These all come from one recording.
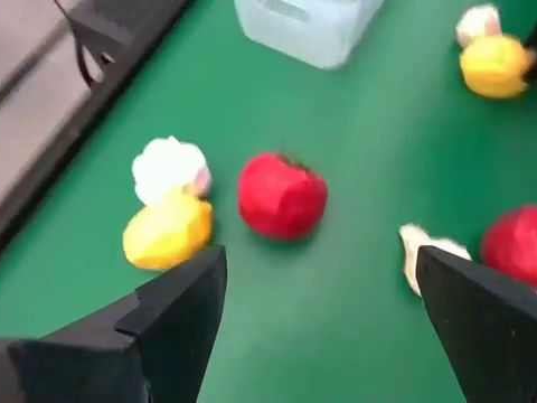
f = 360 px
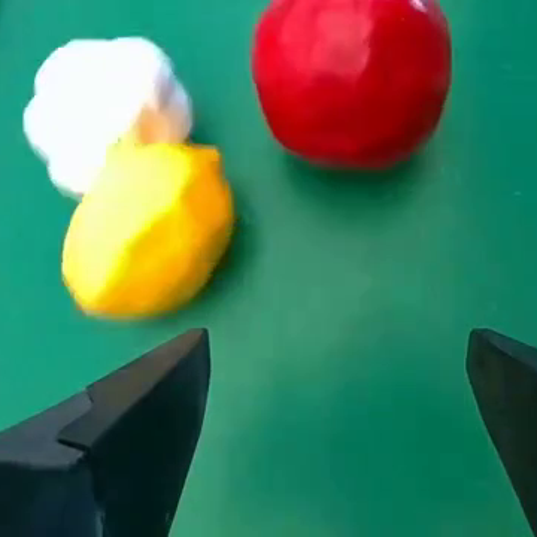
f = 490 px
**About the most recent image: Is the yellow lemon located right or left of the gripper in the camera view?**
left

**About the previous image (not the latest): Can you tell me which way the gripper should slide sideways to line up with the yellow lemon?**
left

